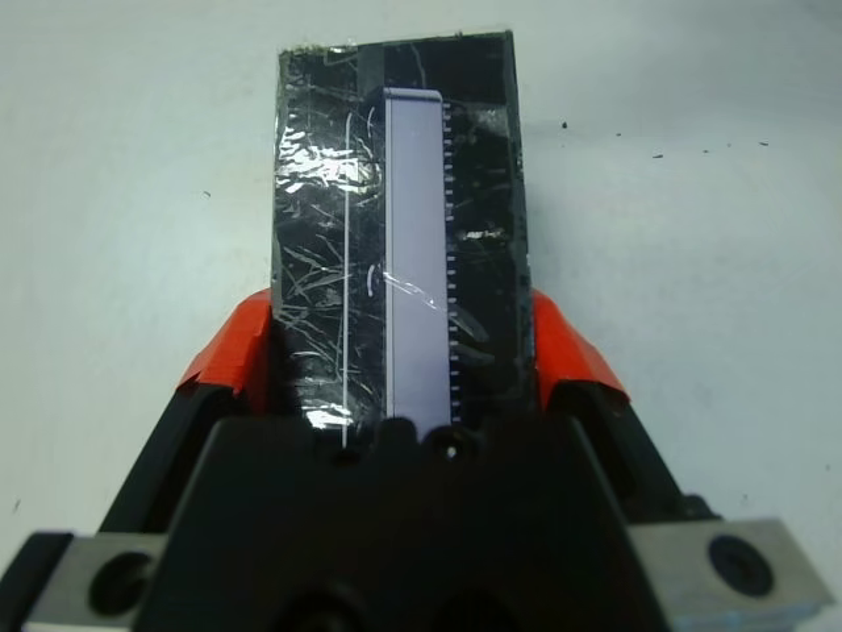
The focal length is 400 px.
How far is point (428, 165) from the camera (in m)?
0.100
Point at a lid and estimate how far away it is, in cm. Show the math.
Pixel: (394, 224)
Endpoints: (274, 247), (523, 228)
Apparent size = √((523 − 274)² + (247 − 228)²) = 250 px
Physical size ≈ 6.2 cm
Depth = focal length × physical size / apparent size = 400 × 6.2 / 250 = 9.9 cm
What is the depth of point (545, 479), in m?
0.053
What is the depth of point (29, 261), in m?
0.121
